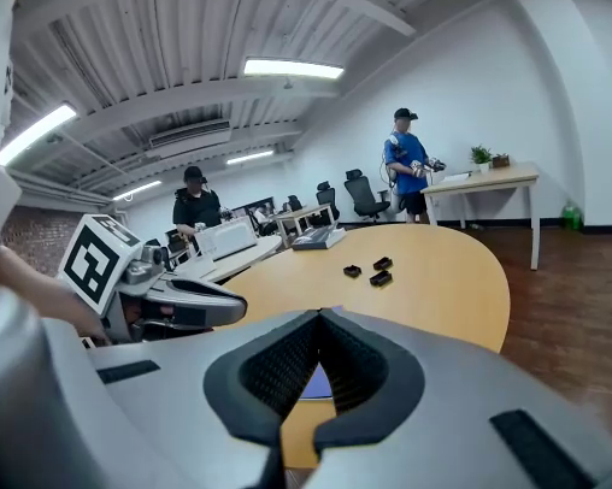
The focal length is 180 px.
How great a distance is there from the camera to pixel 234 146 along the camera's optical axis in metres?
4.216

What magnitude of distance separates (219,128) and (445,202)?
3.825m

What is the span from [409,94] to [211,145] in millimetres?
3772

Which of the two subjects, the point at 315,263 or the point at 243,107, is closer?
the point at 315,263

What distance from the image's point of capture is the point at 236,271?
1033 millimetres

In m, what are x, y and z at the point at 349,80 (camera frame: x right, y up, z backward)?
(0.713, 2.777, -2.293)

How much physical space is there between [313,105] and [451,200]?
133.35 inches

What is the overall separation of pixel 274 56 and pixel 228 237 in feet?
7.953

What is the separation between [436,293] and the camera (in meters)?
0.324

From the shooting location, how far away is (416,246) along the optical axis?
1.798 ft

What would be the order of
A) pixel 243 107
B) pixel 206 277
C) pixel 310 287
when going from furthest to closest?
pixel 243 107
pixel 206 277
pixel 310 287

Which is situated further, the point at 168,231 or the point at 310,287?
the point at 168,231

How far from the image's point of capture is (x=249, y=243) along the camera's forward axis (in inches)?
58.04

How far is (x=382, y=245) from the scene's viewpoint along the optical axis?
665 millimetres

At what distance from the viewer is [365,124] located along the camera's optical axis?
102.45 inches

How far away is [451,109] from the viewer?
1419mm

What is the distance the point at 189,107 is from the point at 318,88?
2.091m

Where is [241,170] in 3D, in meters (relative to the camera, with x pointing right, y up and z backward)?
(-1.872, 2.072, -4.799)

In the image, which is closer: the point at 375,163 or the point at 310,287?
the point at 310,287

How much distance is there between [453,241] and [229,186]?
525.9 centimetres

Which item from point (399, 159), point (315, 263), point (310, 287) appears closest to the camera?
point (310, 287)

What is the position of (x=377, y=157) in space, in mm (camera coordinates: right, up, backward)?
(1226, 1485, -2741)

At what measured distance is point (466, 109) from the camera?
127.0 cm
